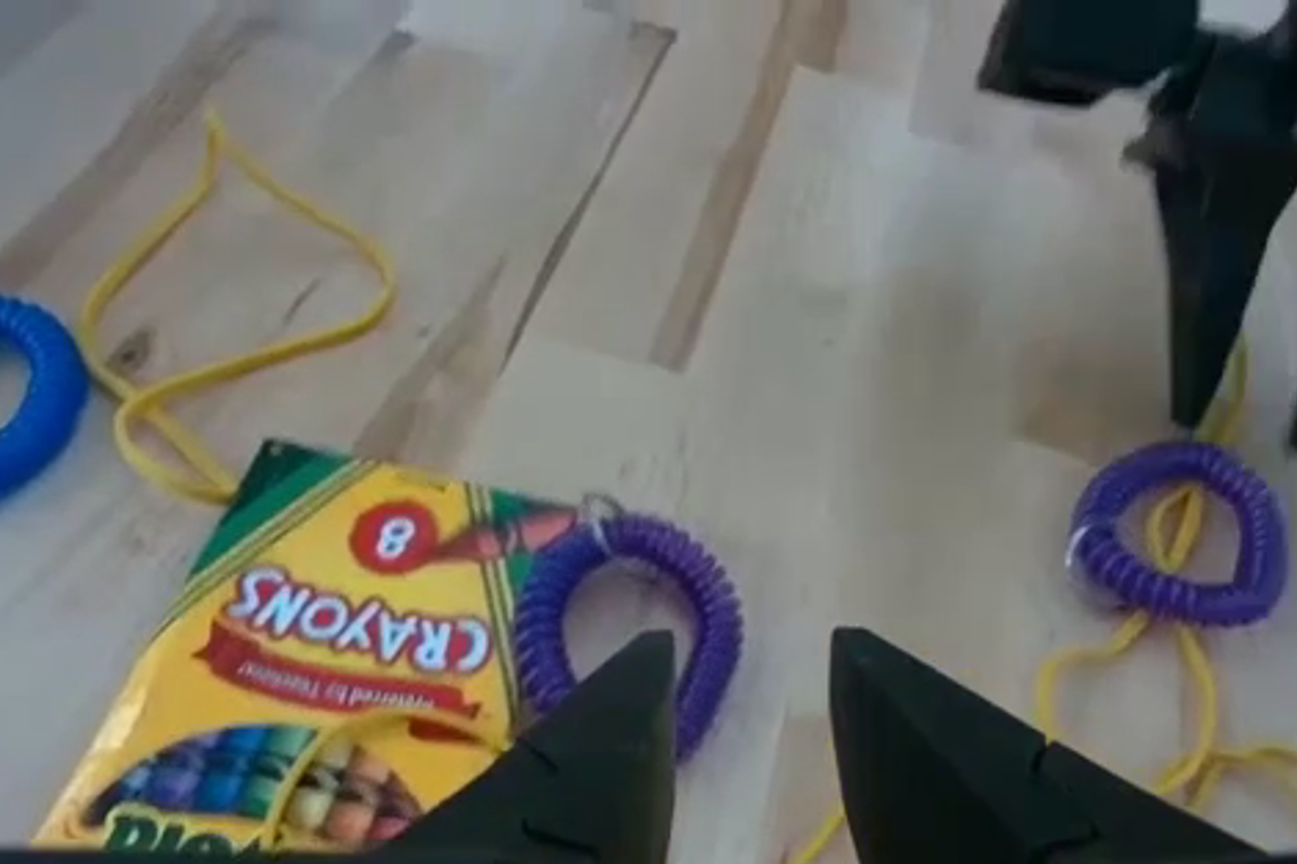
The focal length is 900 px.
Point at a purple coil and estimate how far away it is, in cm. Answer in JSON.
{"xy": [1218, 605], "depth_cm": 20.2}
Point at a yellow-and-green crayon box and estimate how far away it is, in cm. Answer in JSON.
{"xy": [349, 594], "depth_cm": 17.5}
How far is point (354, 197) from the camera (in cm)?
25.1
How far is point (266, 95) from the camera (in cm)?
26.9
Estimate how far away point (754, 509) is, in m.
0.21
